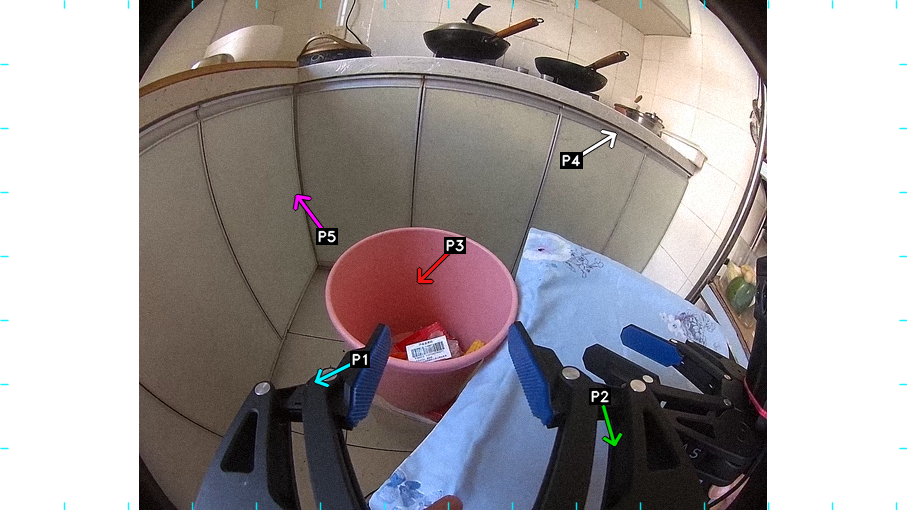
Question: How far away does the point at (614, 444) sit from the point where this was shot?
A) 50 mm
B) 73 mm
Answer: A

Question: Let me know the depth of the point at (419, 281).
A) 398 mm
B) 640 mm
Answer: A

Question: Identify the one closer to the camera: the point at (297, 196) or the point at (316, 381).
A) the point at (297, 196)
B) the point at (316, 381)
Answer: B

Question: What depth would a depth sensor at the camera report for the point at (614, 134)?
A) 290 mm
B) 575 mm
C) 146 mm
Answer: B

